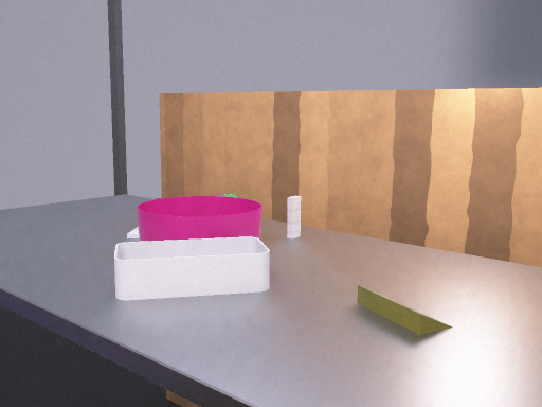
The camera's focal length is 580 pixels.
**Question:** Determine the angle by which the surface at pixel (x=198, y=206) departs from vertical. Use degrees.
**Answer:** 2

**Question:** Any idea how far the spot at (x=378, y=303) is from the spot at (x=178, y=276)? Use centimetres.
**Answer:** 29

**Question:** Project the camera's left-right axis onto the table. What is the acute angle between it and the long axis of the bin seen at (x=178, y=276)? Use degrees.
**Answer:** 13

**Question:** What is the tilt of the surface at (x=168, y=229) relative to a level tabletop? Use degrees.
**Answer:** 88

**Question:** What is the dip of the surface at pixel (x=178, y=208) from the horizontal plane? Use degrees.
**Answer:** 88

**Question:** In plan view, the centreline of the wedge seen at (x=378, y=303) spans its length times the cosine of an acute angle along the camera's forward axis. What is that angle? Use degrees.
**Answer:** 28

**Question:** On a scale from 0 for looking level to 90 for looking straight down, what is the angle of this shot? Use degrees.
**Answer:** 9

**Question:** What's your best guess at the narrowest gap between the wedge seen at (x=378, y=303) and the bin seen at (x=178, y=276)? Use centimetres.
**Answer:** 14

